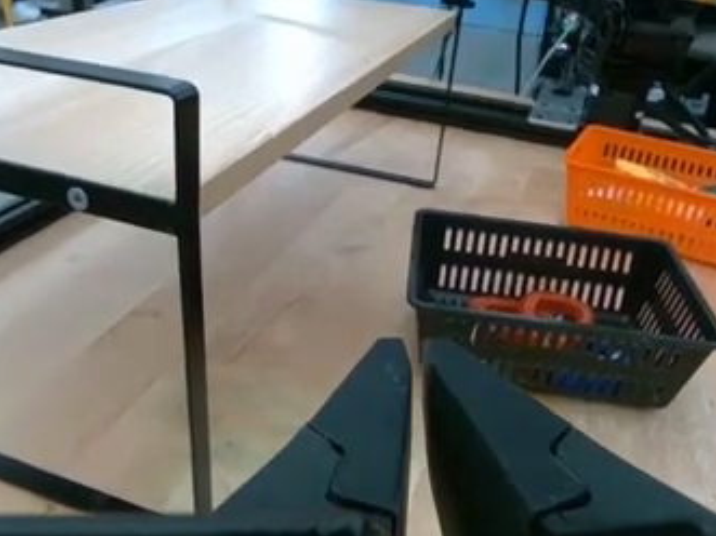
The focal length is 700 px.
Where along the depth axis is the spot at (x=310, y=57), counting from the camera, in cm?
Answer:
36.6 cm.
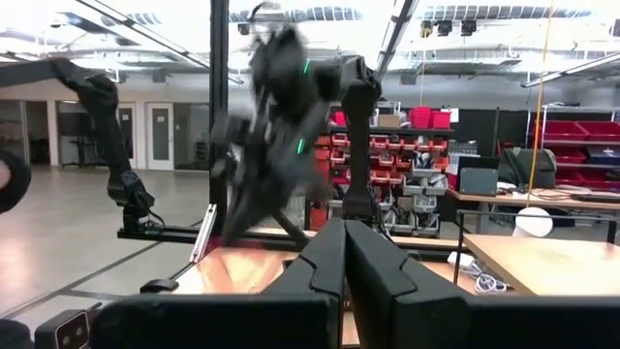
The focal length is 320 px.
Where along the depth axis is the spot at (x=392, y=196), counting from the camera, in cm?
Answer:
226.0 cm.
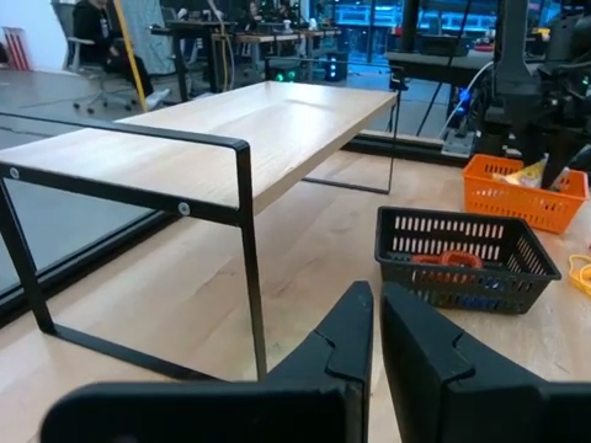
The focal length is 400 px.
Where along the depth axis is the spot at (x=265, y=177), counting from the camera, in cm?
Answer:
24.5 cm.
